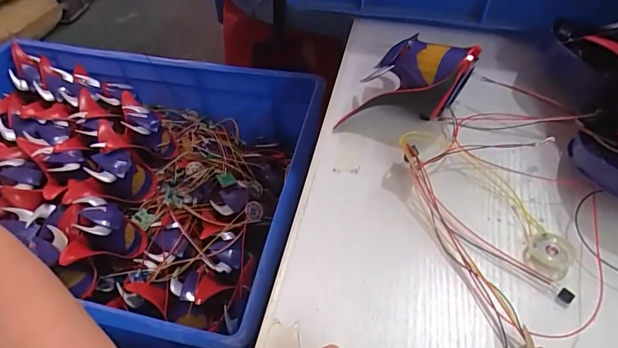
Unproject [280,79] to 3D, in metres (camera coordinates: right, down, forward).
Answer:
(-0.042, -0.140, 0.639)

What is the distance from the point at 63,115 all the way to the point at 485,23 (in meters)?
0.564

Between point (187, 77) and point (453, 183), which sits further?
point (187, 77)

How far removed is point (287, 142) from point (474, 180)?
1.253 ft

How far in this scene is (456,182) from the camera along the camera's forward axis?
316 millimetres

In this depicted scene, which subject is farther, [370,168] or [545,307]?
[370,168]

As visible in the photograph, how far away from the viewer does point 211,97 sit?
68.2cm

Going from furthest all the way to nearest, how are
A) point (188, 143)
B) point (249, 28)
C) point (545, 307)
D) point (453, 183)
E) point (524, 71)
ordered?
1. point (249, 28)
2. point (188, 143)
3. point (524, 71)
4. point (453, 183)
5. point (545, 307)

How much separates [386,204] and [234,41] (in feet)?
3.059

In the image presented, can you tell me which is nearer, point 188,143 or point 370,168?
point 370,168

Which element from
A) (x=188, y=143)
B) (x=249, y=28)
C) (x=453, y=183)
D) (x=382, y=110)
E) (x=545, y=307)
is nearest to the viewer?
(x=545, y=307)

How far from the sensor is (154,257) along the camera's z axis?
20.97 inches

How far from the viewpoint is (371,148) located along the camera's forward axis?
33.0 cm

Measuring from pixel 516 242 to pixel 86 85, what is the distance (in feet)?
2.078

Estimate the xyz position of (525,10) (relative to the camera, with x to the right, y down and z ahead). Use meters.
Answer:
(0.211, -0.159, 0.421)

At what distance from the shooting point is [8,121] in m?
0.630

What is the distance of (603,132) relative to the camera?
0.999 ft

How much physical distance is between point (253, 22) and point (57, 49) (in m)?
0.451

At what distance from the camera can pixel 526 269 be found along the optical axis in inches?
10.39

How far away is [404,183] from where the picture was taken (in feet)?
1.041

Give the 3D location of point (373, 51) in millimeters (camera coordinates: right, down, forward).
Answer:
(65, -122, 430)

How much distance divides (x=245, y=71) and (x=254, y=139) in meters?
0.113

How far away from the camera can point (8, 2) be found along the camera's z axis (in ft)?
5.026
